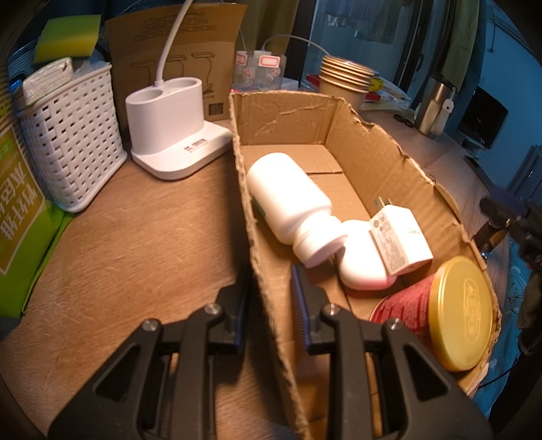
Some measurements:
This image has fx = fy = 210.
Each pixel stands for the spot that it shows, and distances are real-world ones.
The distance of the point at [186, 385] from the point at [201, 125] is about two hundred forty millimetres.
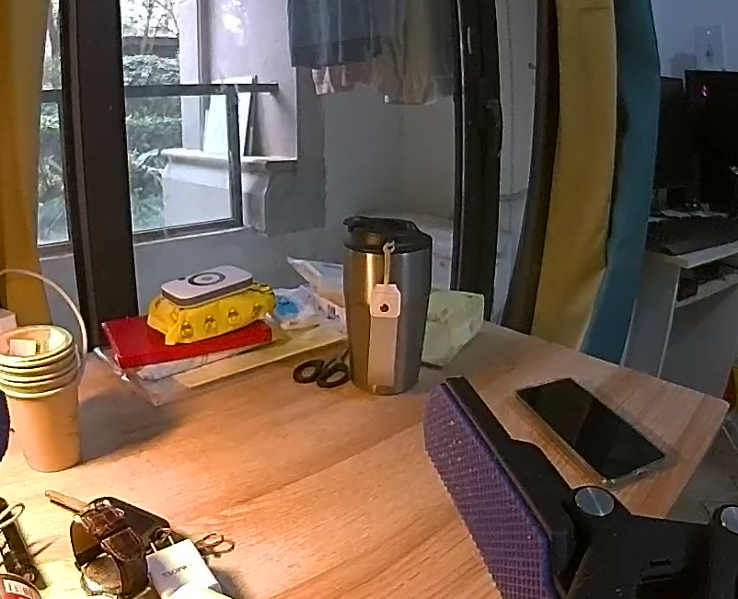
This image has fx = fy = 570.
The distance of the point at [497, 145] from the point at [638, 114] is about three hundred twenty-five millimetres.
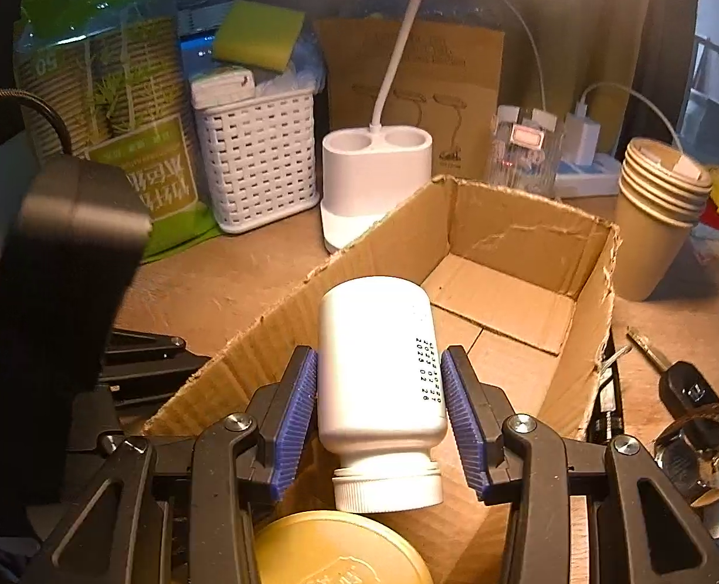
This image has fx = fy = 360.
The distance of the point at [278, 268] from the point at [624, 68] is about four hundred twenty millimetres.
